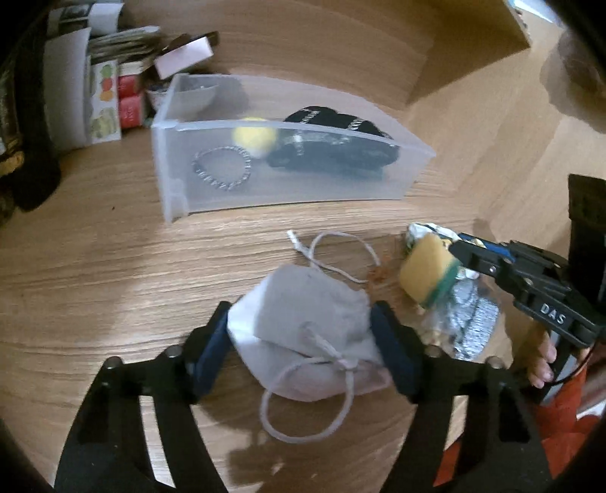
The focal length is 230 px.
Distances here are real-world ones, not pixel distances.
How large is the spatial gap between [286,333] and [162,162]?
0.12m

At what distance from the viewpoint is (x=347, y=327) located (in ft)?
0.34

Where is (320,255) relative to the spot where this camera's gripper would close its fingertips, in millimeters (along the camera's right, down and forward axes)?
(13, -27, 45)

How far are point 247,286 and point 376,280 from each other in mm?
97

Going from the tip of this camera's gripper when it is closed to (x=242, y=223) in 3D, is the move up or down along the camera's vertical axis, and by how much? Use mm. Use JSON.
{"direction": "up", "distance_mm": 51}

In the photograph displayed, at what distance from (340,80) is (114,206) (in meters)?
0.42

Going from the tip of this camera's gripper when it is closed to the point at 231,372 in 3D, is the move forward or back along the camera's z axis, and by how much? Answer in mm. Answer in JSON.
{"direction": "back", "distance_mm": 24}

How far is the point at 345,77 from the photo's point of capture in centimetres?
35.7

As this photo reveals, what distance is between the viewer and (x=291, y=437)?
0.300 feet

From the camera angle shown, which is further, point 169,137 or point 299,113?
point 299,113

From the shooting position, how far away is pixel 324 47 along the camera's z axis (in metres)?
0.29

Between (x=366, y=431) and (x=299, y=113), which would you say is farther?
(x=299, y=113)

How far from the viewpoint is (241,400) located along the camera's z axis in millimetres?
98

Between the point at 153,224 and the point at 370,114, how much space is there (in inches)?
11.63

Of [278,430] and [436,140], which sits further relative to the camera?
[436,140]

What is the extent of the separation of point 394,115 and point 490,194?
0.29 metres

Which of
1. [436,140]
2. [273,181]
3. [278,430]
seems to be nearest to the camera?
[278,430]

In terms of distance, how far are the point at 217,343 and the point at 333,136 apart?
0.483 feet

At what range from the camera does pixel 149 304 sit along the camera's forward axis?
0.11 m

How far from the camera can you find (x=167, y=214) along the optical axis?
0.475ft

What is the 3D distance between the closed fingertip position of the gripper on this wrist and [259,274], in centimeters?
3.8

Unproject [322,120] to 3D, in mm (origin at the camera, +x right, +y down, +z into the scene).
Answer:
(18, -121, 202)

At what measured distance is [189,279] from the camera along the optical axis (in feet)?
0.43

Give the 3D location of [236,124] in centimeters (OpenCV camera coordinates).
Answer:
(-3.8, -6.9, 11.6)

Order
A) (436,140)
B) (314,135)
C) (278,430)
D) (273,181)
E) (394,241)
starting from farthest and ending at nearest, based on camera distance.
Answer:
(436,140) > (394,241) > (273,181) > (314,135) > (278,430)

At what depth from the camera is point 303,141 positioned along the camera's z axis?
14.7cm

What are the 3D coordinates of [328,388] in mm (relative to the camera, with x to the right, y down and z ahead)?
(11, 66, 91)
